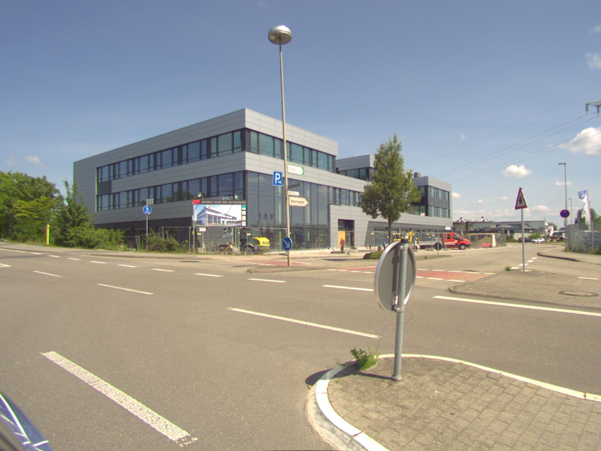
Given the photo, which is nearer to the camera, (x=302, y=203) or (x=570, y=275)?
(x=570, y=275)

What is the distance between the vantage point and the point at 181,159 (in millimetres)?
45982

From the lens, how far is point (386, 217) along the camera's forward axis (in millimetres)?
22396

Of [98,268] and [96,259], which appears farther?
[96,259]

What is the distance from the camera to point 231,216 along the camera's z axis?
1109 inches

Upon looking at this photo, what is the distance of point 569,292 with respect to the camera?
8413 mm

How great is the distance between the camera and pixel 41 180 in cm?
4327

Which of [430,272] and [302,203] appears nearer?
[430,272]

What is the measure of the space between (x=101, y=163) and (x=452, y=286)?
2372 inches

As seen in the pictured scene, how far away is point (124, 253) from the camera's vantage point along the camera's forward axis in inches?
1115

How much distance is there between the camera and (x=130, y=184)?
5266 centimetres

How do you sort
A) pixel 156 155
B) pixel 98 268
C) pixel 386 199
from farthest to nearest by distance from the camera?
pixel 156 155
pixel 386 199
pixel 98 268

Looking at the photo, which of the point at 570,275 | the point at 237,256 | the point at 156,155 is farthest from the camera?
the point at 156,155

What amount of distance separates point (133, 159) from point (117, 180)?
545 centimetres

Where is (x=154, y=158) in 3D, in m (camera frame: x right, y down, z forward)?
(-19.17, -8.63, 49.70)

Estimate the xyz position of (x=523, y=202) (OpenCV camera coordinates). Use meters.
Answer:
(7.39, -0.73, 12.29)

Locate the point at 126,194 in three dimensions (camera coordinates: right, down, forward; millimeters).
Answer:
(-25058, -4350, 54374)

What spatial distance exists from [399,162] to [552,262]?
9.07 metres

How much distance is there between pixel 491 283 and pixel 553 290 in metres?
1.35

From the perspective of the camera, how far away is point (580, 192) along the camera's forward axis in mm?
45772

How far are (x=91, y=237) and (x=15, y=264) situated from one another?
827 centimetres

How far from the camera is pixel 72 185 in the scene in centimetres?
3113

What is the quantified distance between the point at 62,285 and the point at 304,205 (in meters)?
9.88
